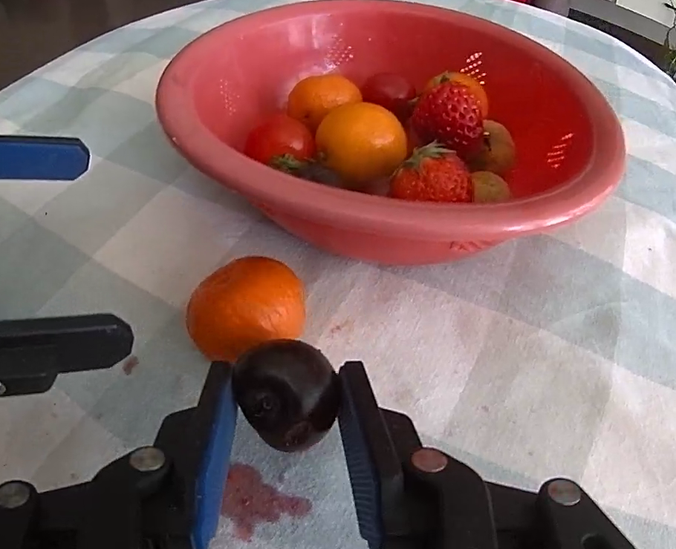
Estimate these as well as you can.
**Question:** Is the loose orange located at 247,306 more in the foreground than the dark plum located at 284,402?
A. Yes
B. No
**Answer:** B

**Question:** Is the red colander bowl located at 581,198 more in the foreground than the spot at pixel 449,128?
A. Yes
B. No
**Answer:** A

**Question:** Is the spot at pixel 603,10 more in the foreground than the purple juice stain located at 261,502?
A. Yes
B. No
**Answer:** B

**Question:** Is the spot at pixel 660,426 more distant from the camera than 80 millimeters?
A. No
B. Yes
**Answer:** B

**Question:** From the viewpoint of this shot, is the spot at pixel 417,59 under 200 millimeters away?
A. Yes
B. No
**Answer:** B

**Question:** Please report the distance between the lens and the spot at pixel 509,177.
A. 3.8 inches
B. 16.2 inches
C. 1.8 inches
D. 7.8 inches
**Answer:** D

